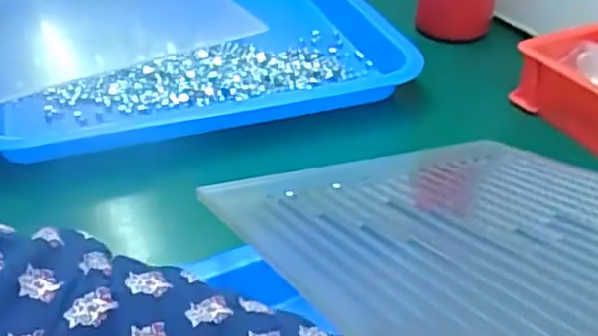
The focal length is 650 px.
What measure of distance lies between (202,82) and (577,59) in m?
0.31

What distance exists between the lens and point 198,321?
0.24 m

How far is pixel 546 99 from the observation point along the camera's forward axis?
0.56 meters

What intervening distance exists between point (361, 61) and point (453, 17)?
115 millimetres

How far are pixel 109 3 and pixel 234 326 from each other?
558mm

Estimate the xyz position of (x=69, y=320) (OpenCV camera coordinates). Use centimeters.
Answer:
(-7.7, 5.1, 21.3)

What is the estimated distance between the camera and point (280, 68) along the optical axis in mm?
603

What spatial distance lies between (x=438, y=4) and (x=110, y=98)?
1.109 ft

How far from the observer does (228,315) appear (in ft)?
0.80

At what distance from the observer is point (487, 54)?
0.67 metres

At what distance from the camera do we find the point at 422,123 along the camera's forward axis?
2.014 feet

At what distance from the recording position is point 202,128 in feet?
1.70

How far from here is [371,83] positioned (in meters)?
0.54

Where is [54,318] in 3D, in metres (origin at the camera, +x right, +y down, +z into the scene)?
(-0.082, 0.051, 0.213)

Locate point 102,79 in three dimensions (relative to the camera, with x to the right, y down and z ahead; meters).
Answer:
(-0.176, -0.078, 0.560)

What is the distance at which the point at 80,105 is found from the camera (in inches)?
21.90
